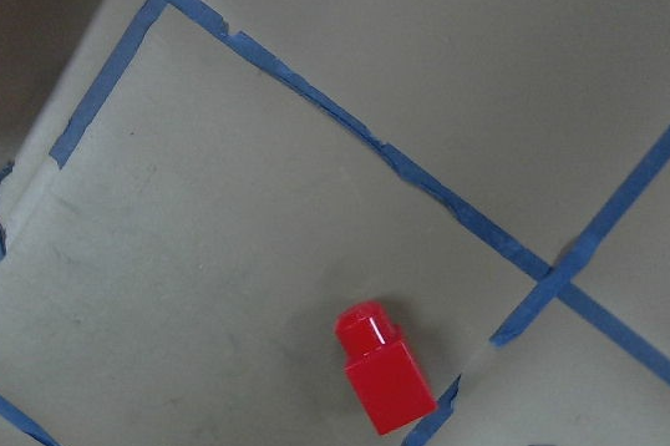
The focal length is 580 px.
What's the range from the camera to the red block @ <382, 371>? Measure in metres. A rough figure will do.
0.26
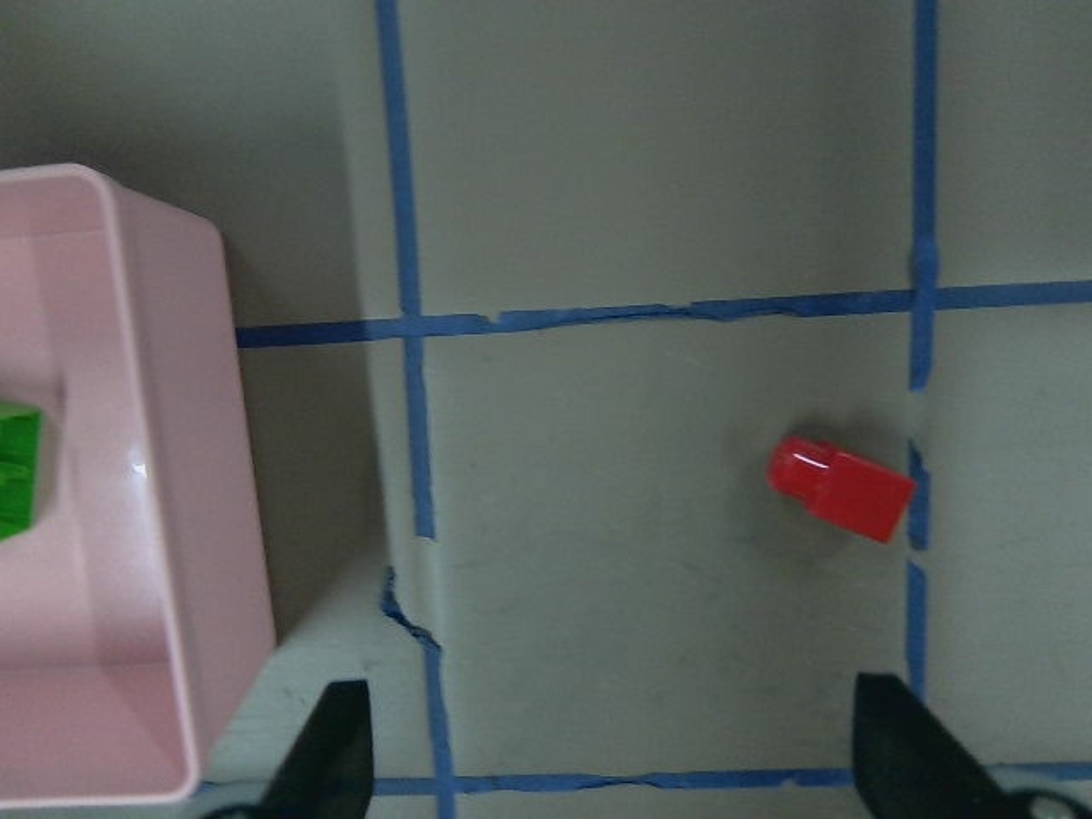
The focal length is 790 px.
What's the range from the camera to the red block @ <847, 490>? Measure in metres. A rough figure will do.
0.34
